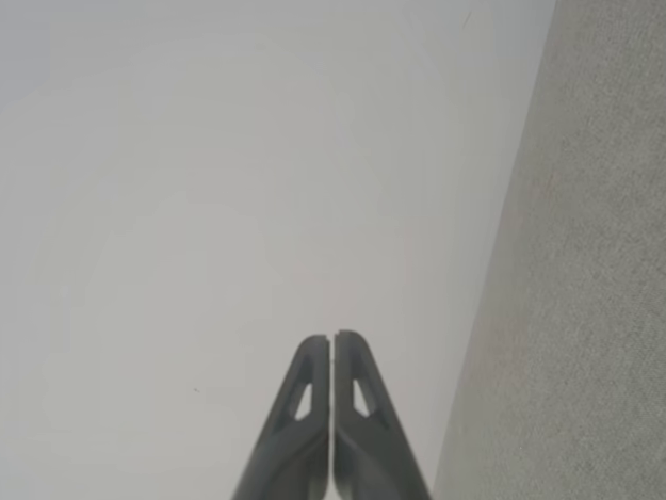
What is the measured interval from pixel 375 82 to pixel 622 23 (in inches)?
11.77

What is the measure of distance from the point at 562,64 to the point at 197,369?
51.5 centimetres

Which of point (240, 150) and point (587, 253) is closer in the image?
point (587, 253)

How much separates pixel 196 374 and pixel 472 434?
0.347 meters

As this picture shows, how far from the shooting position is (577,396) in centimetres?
26.8

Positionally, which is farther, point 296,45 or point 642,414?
point 296,45

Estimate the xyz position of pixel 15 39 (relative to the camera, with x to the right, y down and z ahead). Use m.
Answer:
(-0.286, -0.190, 0.464)

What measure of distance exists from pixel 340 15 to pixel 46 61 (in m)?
0.277

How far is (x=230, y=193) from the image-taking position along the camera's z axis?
550 mm

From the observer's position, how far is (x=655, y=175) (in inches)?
8.42

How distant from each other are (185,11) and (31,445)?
0.576 metres

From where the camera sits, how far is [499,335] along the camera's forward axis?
0.399 metres

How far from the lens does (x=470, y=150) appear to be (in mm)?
580

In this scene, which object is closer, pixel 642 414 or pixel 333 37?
pixel 642 414

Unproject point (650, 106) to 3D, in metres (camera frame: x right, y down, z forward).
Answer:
(0.134, -0.061, 0.222)

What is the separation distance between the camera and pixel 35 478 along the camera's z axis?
0.696 meters

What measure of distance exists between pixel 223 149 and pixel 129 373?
310 mm

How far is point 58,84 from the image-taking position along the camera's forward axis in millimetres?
486

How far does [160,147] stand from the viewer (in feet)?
1.719

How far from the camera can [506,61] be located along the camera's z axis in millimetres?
550

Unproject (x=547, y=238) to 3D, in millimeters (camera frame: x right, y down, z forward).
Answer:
(129, -7, 317)
